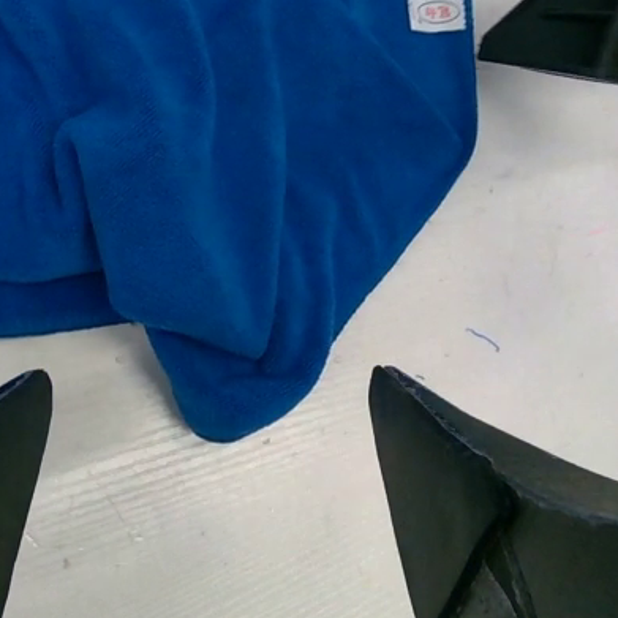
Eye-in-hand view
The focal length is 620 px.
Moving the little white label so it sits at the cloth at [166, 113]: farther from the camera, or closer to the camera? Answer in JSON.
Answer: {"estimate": "closer"}
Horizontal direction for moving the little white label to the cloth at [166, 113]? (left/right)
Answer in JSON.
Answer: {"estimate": "left"}
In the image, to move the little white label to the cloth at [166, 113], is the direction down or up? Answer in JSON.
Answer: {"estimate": "down"}
